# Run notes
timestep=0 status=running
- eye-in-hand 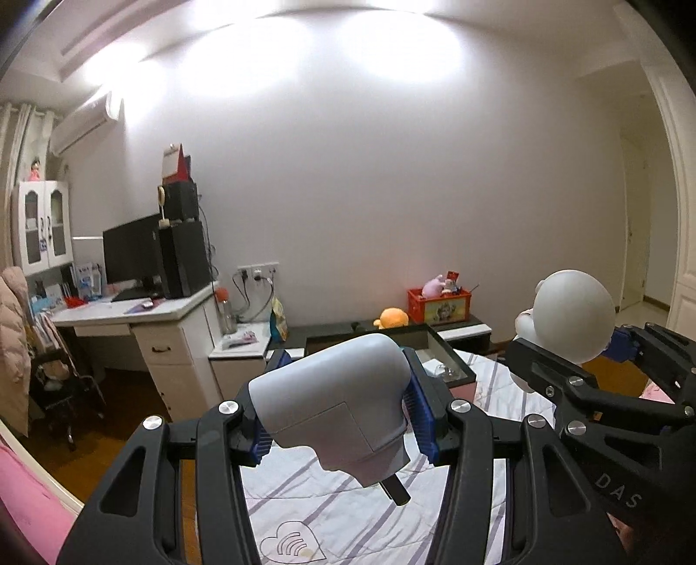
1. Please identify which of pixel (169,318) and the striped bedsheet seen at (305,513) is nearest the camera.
The striped bedsheet seen at (305,513)
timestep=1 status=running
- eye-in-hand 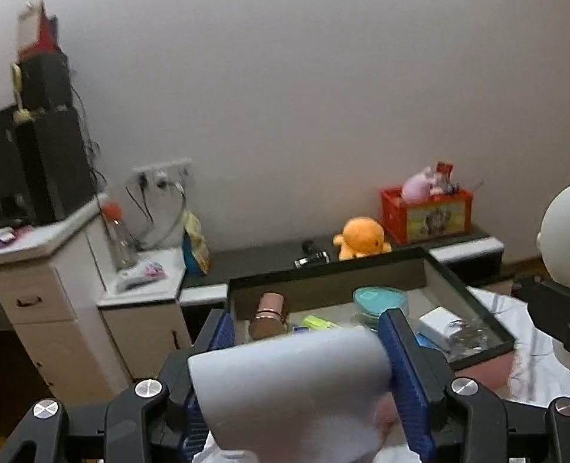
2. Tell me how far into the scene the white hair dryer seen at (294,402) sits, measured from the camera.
7.7cm
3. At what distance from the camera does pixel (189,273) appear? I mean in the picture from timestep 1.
132.0cm
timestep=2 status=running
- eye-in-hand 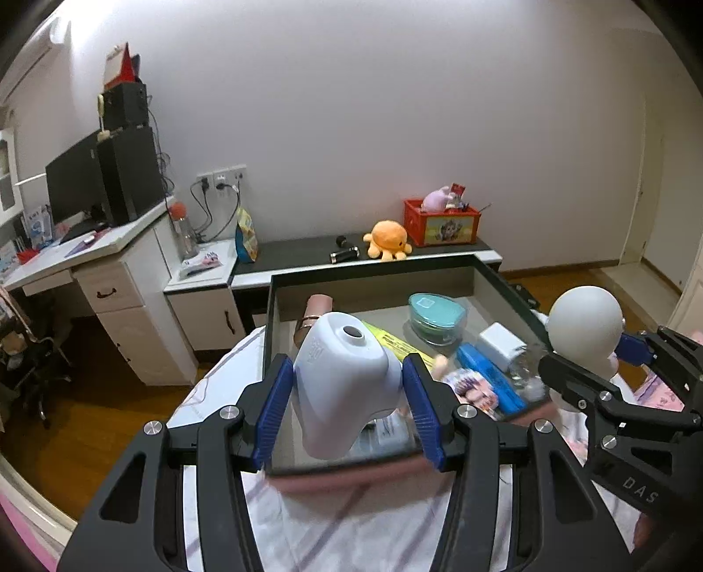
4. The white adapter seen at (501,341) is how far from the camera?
25.5cm
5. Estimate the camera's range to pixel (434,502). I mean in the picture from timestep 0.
21.8cm
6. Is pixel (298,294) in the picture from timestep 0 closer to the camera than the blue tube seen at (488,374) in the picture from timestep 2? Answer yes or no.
No
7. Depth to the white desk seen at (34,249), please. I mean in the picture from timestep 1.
86.4cm
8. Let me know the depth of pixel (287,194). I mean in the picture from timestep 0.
139.6cm
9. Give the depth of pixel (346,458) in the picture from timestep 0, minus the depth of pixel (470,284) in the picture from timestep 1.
-110.1cm
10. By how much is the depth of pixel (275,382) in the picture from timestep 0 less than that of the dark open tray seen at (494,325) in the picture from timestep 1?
23.5cm
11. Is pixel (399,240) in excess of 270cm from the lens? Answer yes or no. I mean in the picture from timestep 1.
No
